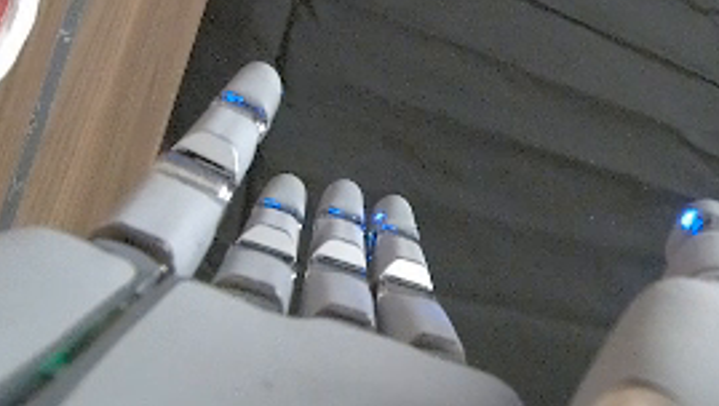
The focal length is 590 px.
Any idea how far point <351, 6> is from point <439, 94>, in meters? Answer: Roughly 0.145 metres.
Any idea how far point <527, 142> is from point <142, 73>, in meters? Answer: Roughly 0.484 metres.
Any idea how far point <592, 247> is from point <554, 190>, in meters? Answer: Roughly 0.096 metres.
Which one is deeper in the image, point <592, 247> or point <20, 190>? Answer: Point <592, 247> is farther.
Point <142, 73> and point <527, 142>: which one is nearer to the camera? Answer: Point <142, 73> is closest.
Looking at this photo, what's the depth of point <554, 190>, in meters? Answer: That's 0.775 metres.
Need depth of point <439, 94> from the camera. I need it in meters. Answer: Its depth is about 0.734 metres.
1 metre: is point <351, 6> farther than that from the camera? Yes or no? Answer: no
